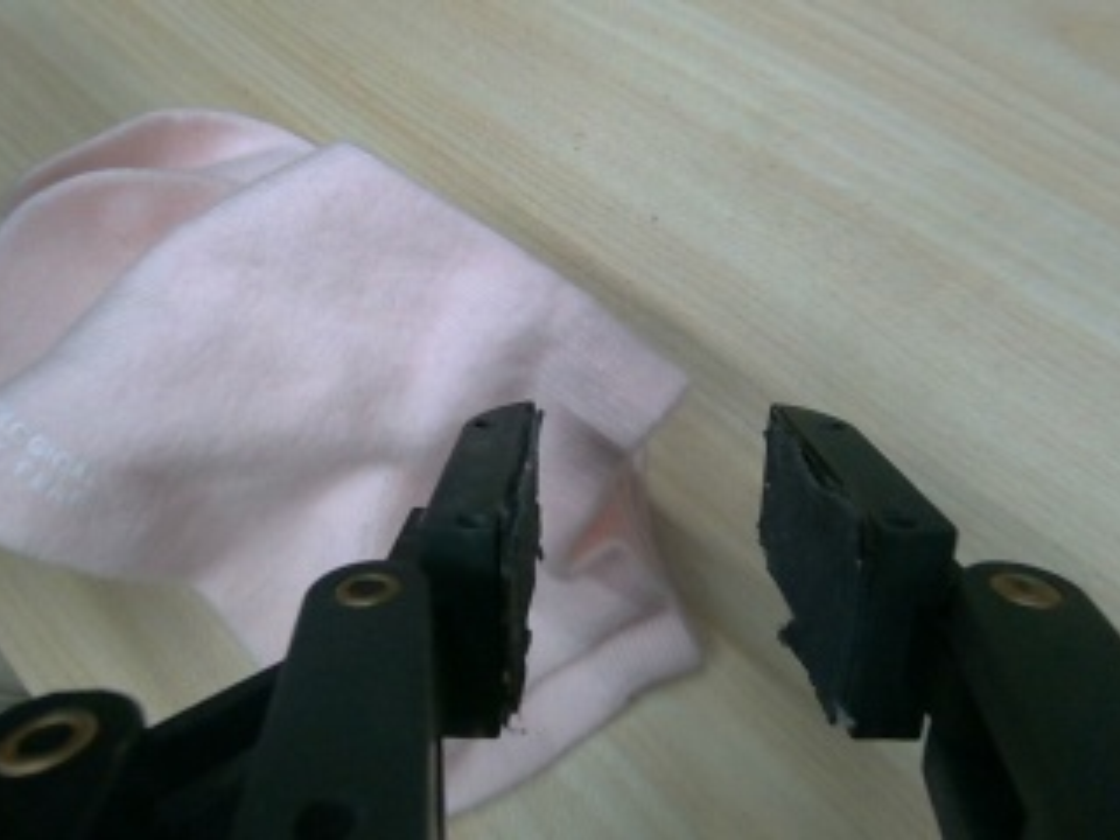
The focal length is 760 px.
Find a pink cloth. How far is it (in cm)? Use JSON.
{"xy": [246, 323], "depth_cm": 11.5}
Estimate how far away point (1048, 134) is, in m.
0.145
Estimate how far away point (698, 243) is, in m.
0.155
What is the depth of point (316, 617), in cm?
6.5
